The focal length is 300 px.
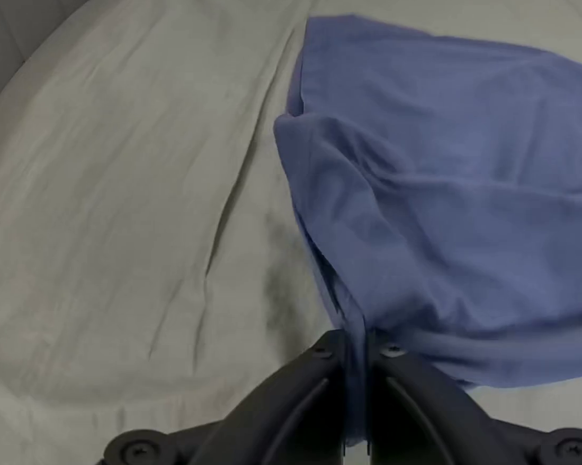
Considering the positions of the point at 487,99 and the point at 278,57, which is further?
the point at 278,57

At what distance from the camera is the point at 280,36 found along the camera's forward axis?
25.3 cm

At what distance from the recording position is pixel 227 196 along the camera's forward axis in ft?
0.604

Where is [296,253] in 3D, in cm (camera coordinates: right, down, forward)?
(0.3, 1.1, 16.4)

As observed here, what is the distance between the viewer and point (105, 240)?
184mm

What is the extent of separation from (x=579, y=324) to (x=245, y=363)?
0.212 m

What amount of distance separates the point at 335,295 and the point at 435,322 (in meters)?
0.058

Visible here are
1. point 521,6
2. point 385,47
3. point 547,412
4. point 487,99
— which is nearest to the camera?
point 547,412

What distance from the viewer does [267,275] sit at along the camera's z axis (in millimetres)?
162

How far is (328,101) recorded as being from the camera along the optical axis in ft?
0.673

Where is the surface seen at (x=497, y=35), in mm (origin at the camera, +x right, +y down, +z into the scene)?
(230, -233, 240)

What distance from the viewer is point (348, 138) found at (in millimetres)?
187

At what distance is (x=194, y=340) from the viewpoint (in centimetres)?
15.3

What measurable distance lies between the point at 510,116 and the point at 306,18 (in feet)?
0.750

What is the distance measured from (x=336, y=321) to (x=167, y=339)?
0.307 feet

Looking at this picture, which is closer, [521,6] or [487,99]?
[487,99]

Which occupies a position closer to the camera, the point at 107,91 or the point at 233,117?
the point at 233,117

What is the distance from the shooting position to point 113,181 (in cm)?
20.3

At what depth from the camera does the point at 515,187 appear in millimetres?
161

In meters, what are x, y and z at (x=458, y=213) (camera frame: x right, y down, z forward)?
(0.103, -0.011, 0.166)

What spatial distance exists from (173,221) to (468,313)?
184mm

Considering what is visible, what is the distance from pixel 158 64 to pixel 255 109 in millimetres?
144

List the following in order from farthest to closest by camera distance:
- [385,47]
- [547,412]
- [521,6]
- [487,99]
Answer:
[521,6] > [385,47] > [487,99] > [547,412]
